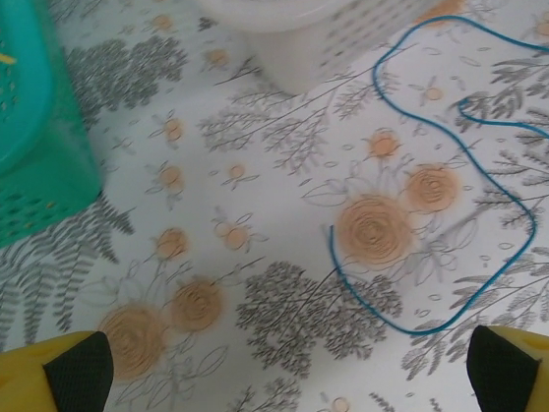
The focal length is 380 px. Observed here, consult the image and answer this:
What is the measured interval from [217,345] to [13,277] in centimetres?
13.4

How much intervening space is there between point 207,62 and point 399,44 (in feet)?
0.435

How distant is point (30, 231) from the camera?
0.231 metres

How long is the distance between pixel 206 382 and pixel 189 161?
129 mm

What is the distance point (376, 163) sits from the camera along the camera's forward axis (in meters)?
0.226

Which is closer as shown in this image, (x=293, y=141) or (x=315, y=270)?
(x=315, y=270)

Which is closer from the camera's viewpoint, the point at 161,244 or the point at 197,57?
the point at 161,244

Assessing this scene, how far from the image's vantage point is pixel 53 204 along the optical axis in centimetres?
20.9

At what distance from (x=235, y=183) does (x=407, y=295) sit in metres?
0.116

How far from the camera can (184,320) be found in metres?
0.209

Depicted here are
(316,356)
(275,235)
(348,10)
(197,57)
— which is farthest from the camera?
(197,57)

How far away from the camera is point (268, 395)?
19.0 centimetres

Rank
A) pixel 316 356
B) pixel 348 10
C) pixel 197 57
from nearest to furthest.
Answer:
pixel 348 10 → pixel 316 356 → pixel 197 57

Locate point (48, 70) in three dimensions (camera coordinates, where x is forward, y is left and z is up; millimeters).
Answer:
(143, 84, 51)

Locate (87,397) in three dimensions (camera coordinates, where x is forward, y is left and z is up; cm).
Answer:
(8.6, 4.2, -4.3)

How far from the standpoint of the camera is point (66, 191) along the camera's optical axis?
20.2 cm

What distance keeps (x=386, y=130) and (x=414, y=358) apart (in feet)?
0.427

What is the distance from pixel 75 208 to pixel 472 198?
0.230 meters

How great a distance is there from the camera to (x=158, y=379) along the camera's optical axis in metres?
0.200

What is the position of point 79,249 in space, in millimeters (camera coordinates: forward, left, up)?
(232, 118, -26)

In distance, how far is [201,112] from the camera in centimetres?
25.5

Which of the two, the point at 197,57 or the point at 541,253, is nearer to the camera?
the point at 541,253

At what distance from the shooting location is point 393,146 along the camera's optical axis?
22.8cm
